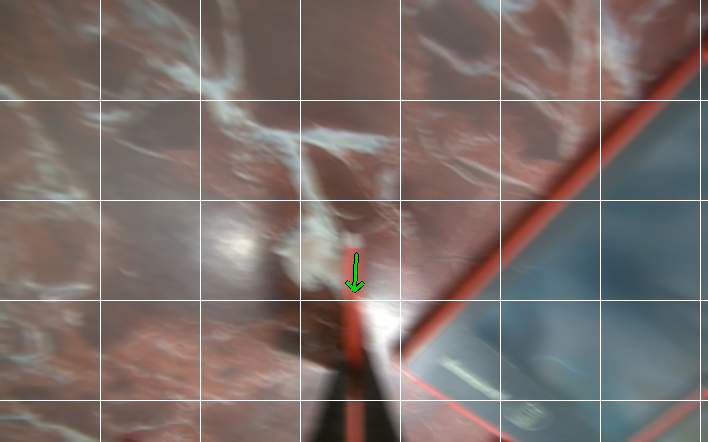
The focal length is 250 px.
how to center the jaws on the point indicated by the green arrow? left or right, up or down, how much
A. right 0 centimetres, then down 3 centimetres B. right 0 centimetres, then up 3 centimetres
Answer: B
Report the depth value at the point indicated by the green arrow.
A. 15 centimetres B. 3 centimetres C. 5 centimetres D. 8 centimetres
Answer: D
